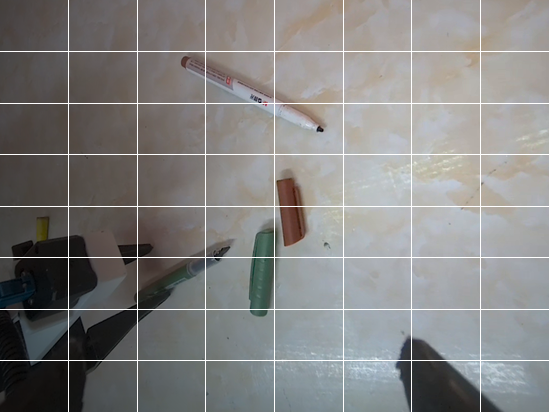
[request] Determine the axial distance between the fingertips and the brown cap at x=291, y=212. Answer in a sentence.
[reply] That'd be 5.3 inches.
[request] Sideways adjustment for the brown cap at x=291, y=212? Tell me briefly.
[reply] Probably 1.4 inches to the right.
